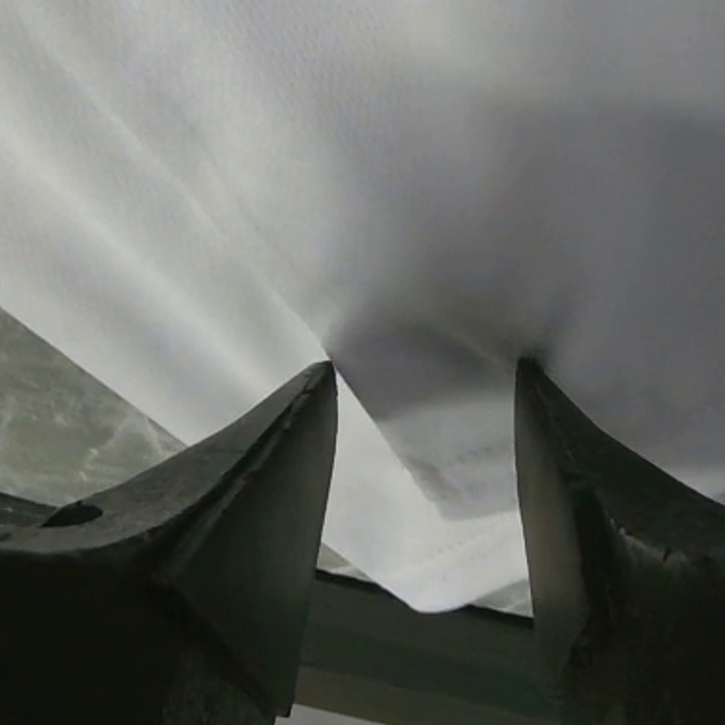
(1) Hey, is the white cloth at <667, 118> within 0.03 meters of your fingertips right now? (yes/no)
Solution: no
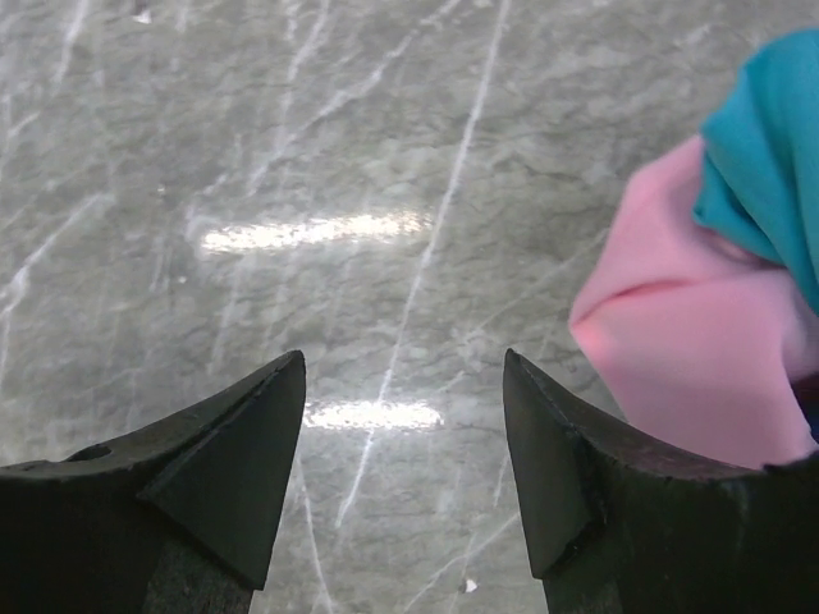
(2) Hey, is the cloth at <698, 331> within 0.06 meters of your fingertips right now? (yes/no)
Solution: no
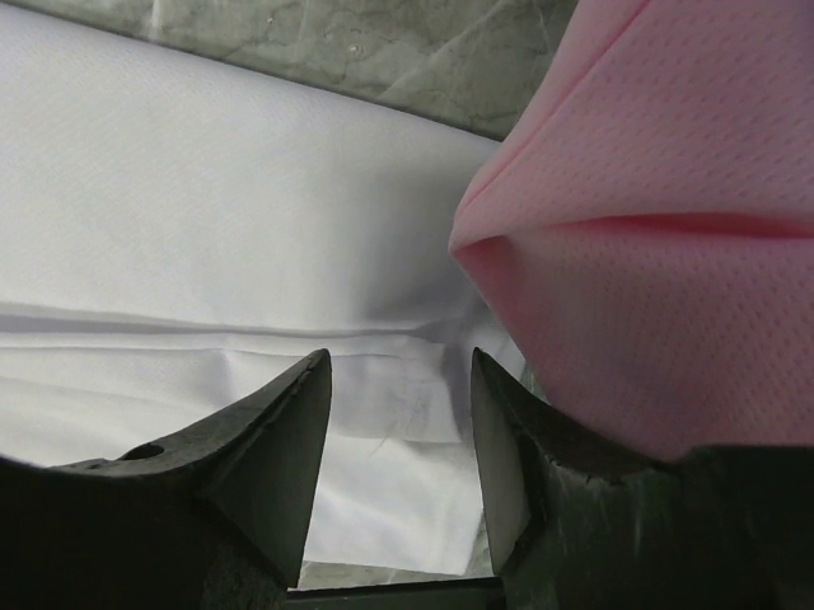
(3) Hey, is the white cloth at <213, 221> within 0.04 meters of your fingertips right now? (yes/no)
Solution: no
